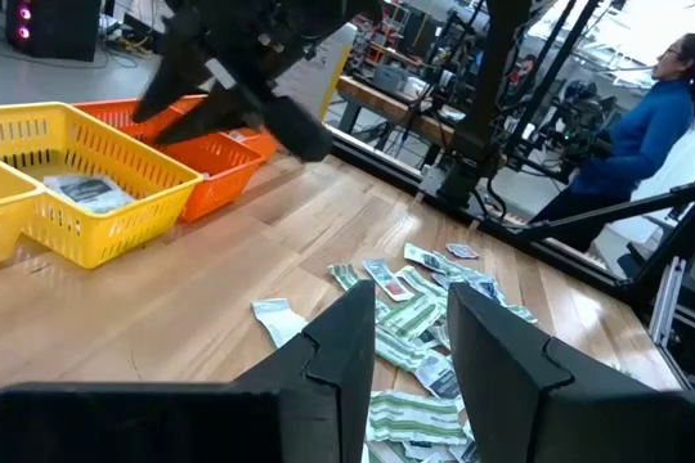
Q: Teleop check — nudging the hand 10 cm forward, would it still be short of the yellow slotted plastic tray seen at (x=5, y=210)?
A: Yes
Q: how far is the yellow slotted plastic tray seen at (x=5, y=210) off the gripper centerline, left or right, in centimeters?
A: 22.7 cm to the left
